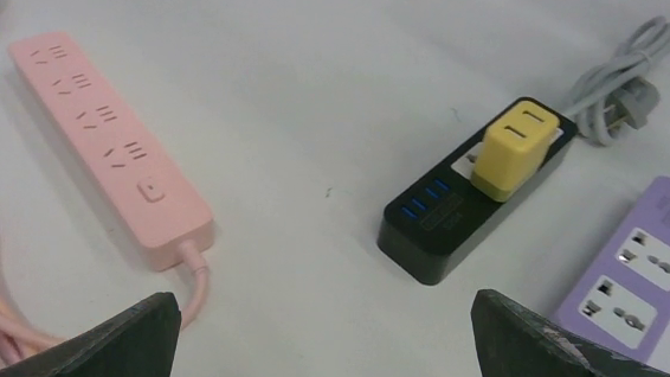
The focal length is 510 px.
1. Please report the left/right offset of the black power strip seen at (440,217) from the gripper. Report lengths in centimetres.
7 centimetres right
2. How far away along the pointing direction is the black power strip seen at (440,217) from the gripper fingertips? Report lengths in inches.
5 inches
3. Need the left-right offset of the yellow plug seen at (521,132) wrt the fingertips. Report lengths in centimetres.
11 centimetres right
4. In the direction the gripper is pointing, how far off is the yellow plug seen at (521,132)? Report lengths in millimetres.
140 millimetres
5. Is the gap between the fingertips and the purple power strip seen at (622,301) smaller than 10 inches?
Yes
